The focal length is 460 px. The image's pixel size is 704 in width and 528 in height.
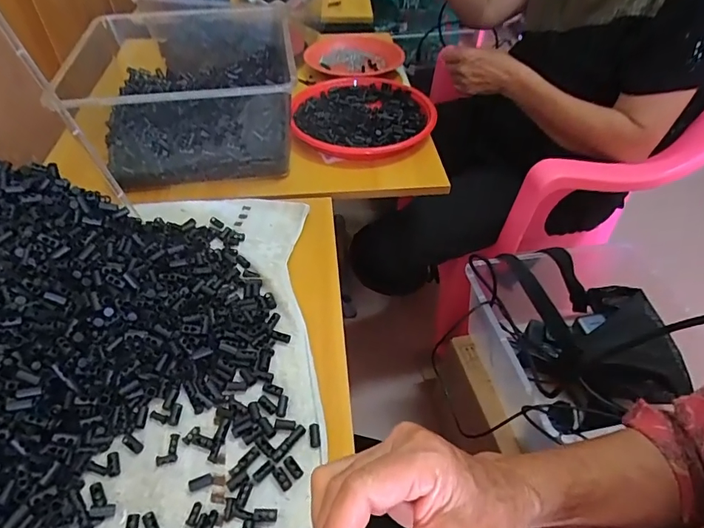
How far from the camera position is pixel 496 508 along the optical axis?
0.248 metres

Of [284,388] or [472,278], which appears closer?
[284,388]

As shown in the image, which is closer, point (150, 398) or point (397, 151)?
point (150, 398)

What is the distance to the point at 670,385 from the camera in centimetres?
65.3

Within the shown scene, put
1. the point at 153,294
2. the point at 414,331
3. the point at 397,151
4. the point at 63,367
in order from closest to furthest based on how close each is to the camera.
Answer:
the point at 63,367 → the point at 153,294 → the point at 397,151 → the point at 414,331

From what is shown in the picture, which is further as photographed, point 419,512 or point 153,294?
point 153,294

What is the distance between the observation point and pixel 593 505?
303 millimetres

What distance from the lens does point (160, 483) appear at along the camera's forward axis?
37.4 cm

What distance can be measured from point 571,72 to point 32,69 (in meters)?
0.752

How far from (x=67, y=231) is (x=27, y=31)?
0.861 meters

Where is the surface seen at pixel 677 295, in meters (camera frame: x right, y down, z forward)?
(1.271, 0.123, 1.779)

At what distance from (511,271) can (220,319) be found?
19.59 inches

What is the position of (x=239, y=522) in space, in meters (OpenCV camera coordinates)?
(-0.086, 0.199, 0.350)

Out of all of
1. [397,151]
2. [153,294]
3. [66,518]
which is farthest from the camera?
[397,151]

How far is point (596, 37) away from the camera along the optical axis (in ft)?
2.327

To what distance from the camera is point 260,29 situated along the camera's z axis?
0.806m

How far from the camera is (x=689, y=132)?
0.714 m

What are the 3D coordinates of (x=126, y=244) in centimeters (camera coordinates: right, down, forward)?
(-23.5, -2.0, 47.4)

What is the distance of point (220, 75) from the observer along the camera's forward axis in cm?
76.5

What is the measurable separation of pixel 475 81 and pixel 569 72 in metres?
0.156

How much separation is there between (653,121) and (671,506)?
1.894ft

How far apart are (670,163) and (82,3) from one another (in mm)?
1576

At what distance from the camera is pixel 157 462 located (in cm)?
38.0
